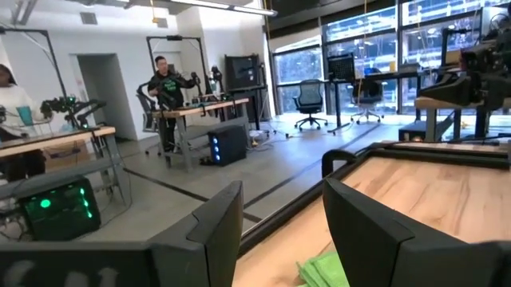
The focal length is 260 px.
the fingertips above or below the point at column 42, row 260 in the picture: Above.
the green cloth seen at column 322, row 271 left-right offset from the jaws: Right 70 mm.
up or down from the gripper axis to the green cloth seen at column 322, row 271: Down.
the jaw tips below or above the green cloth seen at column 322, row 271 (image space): Above.
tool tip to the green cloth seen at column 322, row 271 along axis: 153 mm.
